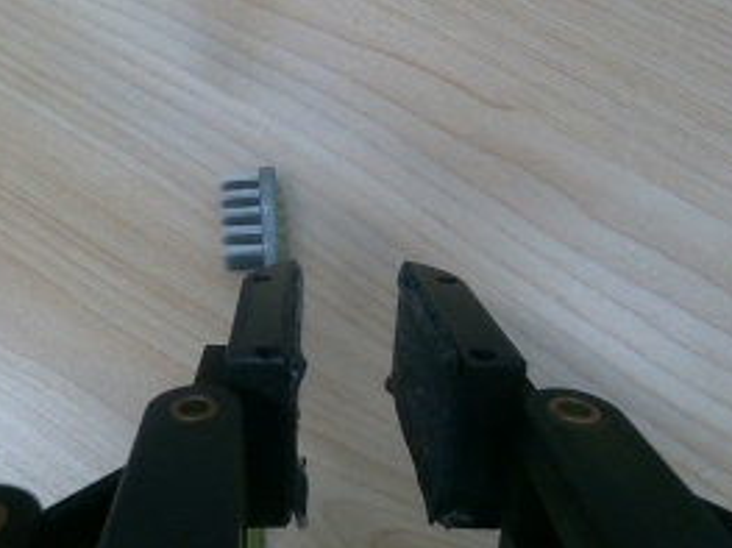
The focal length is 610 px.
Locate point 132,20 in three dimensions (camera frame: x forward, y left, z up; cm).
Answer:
(18.9, 7.6, 8.2)

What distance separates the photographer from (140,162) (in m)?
0.18

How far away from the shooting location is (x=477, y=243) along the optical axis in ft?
0.60

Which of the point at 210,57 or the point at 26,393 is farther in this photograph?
the point at 210,57

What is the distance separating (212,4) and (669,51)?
0.479 feet

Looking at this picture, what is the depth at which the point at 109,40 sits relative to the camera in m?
0.19

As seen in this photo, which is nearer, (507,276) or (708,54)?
(507,276)

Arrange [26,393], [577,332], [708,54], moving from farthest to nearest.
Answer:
[708,54]
[577,332]
[26,393]

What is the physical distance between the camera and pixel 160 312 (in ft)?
0.55

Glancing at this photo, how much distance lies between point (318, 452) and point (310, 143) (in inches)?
3.59

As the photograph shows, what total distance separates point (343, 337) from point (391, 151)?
0.193ft

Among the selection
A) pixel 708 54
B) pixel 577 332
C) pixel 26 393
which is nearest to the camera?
pixel 26 393

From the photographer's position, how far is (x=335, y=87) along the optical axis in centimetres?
19.0

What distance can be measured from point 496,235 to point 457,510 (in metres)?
0.12

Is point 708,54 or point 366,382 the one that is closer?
point 366,382

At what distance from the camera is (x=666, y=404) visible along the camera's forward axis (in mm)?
178

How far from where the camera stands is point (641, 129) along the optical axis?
197mm

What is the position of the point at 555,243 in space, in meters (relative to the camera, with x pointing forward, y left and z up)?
(0.186, -0.055, 0.009)

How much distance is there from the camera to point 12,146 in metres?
0.17

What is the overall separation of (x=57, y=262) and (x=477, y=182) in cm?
12.7

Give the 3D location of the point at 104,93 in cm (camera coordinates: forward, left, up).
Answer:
(18.2, 8.2, 5.7)

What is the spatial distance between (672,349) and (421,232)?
7.7 centimetres

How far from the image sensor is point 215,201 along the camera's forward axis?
17.8cm
